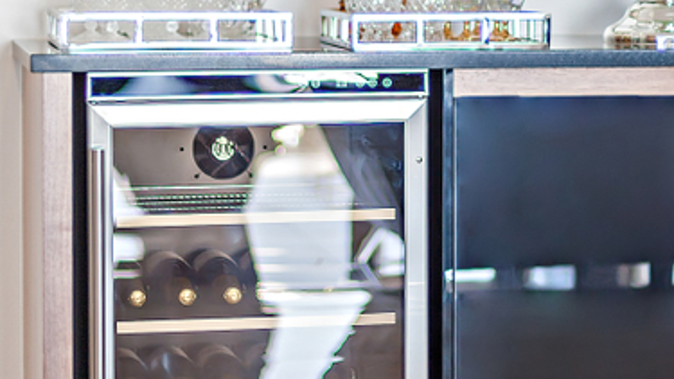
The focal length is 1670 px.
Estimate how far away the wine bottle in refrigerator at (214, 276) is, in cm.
305.7
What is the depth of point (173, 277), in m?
3.029
